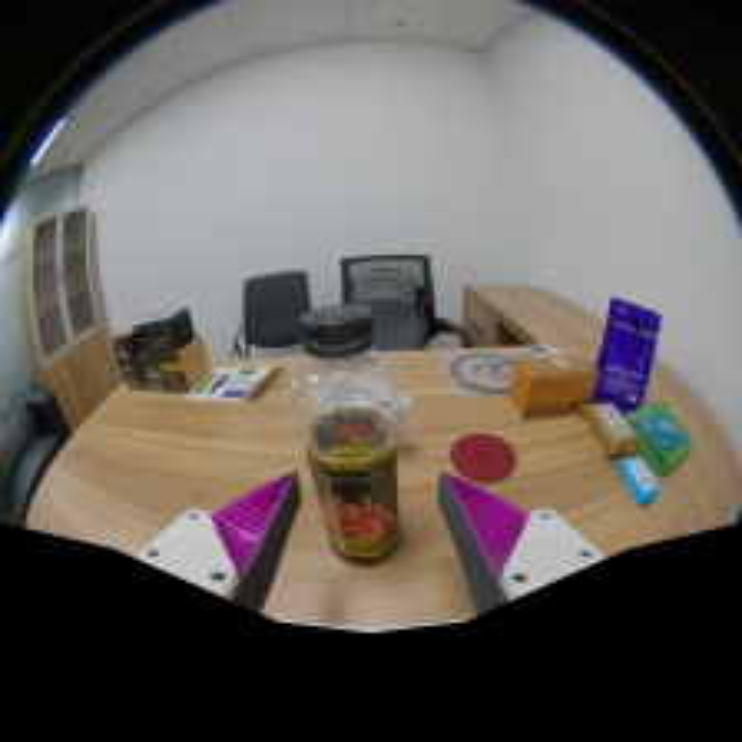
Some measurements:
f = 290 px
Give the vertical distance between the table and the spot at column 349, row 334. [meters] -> 0.216
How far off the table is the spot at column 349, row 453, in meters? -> 0.147
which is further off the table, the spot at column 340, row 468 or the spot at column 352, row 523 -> spot at column 340, row 468
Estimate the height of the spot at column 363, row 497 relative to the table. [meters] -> 0.107
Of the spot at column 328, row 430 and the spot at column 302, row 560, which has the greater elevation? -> spot at column 328, row 430
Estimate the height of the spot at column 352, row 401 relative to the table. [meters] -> 0.182
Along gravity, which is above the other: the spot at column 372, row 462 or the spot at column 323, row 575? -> spot at column 372, row 462
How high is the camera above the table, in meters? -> 0.269
